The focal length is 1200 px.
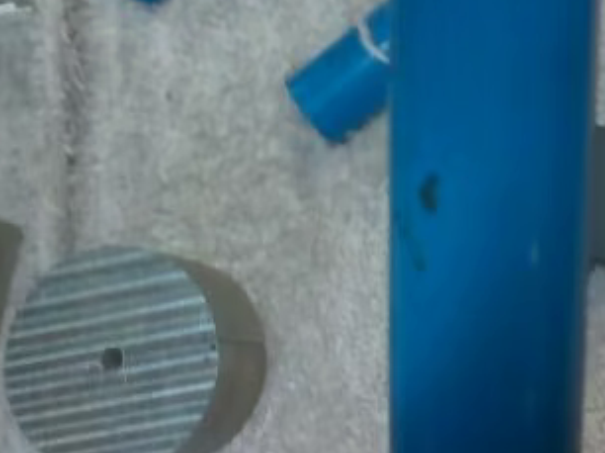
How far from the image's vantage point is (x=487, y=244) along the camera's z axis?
3.26 inches

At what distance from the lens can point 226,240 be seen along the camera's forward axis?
0.952 ft

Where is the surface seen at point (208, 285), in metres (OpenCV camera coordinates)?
(-0.020, 0.013, 0.268)

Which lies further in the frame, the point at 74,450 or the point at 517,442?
the point at 74,450

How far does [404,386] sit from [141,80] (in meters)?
0.22

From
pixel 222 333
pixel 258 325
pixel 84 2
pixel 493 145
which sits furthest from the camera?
pixel 84 2

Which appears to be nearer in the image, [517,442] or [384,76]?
[517,442]

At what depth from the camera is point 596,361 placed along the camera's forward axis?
0.855 feet

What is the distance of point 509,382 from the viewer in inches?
3.35

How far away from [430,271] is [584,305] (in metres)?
0.01

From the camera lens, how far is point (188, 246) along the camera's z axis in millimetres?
293

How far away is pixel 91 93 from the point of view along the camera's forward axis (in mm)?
305

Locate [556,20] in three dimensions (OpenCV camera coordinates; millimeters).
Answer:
(17, -14, 80)

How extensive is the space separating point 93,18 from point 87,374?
0.09 metres

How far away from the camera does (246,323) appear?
277 mm

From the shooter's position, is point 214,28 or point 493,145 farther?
point 214,28

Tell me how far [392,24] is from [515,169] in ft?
0.05

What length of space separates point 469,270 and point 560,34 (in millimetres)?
17

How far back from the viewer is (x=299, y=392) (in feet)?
0.92

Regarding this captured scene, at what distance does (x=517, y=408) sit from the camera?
0.09m

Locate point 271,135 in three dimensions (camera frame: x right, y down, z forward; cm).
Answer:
(-0.7, -2.2, 29.0)

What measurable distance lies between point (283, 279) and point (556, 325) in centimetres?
20.0

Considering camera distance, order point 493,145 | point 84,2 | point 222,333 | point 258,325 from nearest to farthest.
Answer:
point 493,145 < point 222,333 < point 258,325 < point 84,2
